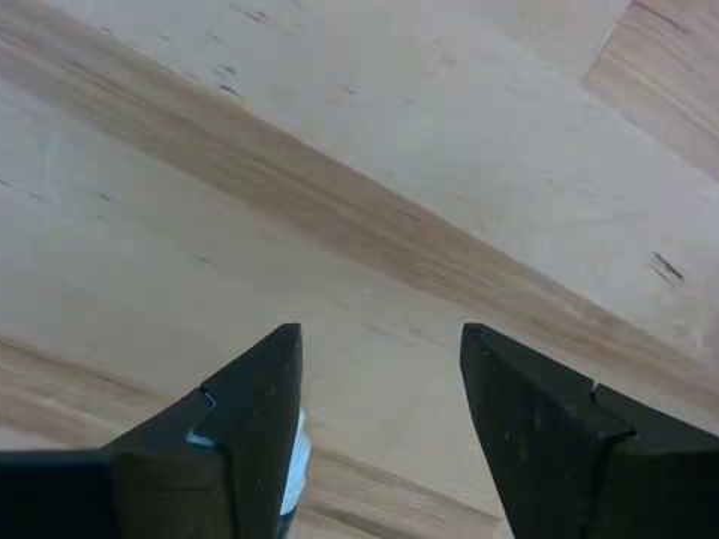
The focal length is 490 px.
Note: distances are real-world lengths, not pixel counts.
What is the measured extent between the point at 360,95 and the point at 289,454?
79 mm

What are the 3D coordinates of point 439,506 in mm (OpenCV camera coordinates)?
(25, 73, 151)

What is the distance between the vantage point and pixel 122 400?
0.126m

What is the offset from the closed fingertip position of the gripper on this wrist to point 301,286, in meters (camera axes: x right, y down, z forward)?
(-0.022, -0.014, 0.015)

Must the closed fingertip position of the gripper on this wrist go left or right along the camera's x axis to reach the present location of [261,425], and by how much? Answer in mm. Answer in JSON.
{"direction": "left", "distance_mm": 22}

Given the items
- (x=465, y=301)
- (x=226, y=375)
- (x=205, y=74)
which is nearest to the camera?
(x=226, y=375)

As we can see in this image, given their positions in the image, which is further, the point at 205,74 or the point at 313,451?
the point at 313,451

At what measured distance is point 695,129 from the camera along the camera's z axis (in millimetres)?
128

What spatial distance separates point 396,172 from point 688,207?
8.2cm

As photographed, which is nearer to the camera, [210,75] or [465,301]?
[210,75]

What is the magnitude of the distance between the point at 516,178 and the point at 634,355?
0.220ft

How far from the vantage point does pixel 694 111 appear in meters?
0.126

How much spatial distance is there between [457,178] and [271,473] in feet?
0.265

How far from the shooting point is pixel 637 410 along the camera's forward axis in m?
0.070

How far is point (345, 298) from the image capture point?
127mm

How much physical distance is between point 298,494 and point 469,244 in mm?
86

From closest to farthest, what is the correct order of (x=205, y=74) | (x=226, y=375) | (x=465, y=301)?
(x=226, y=375)
(x=205, y=74)
(x=465, y=301)

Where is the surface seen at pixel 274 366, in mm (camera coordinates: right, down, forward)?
(-14, 16, 82)

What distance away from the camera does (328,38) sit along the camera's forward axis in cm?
10.8

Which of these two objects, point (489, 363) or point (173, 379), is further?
point (173, 379)

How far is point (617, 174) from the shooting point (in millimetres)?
128

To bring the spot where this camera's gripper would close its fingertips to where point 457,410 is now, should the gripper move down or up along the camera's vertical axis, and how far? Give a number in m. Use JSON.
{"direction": "down", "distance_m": 0.023}

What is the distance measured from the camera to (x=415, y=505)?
0.492ft

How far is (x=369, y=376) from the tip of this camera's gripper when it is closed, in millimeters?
28

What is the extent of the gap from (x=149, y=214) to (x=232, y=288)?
0.026 m

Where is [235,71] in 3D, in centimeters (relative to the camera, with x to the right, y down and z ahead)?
(-2.7, -4.4, 10.7)

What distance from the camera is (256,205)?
4.59 inches
